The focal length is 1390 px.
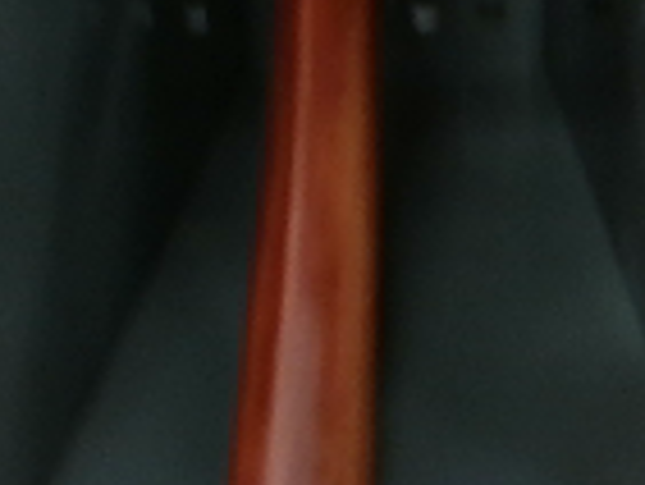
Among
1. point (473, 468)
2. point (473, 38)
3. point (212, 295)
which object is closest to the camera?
point (473, 468)

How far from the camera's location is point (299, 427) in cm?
9.5

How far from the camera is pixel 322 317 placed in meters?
0.10

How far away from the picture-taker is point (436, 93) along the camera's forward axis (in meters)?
0.17

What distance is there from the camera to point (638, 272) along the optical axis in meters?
0.12

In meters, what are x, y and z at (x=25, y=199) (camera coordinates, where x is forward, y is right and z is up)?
(0.095, -0.020, 0.003)

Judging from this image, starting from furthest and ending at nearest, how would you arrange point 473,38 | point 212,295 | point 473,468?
point 473,38, point 212,295, point 473,468

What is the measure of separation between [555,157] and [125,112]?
0.161 feet

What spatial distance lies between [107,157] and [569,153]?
54 mm

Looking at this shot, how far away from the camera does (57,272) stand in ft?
0.34

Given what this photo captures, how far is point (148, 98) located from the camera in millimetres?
131

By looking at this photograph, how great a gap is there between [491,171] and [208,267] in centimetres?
3.4

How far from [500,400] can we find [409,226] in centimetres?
3.1

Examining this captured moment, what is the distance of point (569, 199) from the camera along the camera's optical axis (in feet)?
0.45

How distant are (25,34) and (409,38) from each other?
8.3 cm

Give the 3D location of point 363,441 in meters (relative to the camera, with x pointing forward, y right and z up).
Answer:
(0.097, 0.003, -0.014)

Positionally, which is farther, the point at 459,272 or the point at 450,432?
the point at 459,272

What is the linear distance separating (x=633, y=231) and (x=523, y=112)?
0.134 feet

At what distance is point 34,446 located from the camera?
9.7cm

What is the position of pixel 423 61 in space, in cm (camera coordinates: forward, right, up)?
(17.2, 1.2, 2.2)

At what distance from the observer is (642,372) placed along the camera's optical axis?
0.11 m
